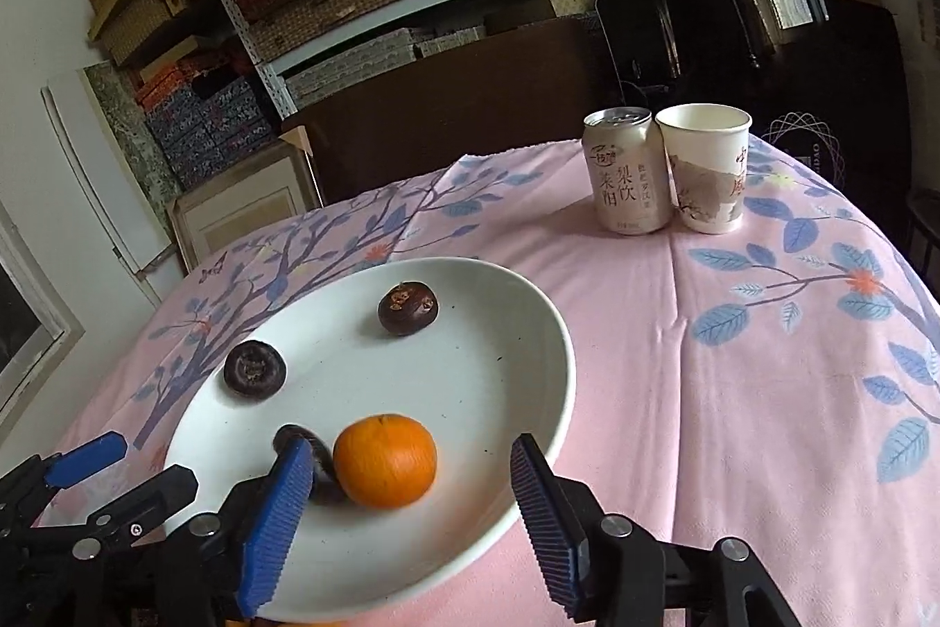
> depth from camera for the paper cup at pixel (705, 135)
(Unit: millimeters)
about 202 millimeters
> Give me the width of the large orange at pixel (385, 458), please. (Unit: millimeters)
about 46 millimeters
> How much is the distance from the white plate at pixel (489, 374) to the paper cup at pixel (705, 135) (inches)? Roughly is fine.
about 8 inches
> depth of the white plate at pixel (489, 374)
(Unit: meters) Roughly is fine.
about 0.24 meters
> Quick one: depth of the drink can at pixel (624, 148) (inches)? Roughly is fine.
about 10 inches
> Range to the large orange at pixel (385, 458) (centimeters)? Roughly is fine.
about 18 centimeters
